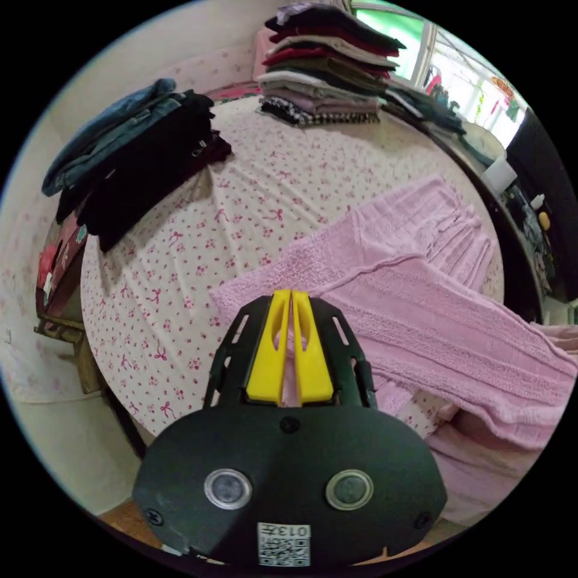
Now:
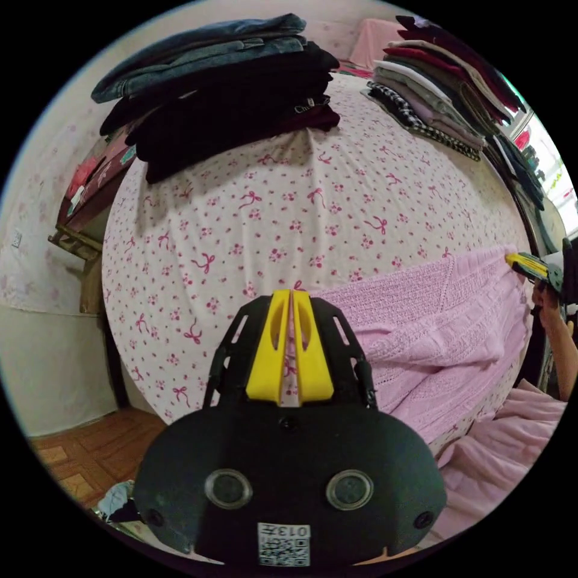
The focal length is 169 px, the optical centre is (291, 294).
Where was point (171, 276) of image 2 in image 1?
[135, 315]
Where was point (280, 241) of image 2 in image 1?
[201, 259]
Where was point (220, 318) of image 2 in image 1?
[174, 333]
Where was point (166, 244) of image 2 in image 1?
[127, 293]
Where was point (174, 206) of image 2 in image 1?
[125, 263]
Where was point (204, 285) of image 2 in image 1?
[158, 313]
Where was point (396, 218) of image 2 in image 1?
[290, 204]
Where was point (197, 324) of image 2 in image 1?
[160, 344]
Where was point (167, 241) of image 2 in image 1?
[126, 291]
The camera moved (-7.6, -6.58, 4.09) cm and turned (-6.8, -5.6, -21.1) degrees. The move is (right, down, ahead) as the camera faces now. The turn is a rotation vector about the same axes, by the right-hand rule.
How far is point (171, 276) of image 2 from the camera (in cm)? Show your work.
In image 1: (135, 315)
Lens distortion: too large to triangulate
Depth ≈ 22.4 cm
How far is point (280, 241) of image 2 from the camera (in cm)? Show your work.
In image 1: (201, 259)
Lens distortion: too large to triangulate
Depth ≈ 22.4 cm
